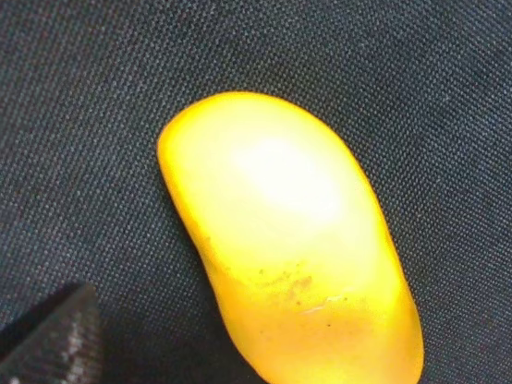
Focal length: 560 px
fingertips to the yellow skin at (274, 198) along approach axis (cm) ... 4.1
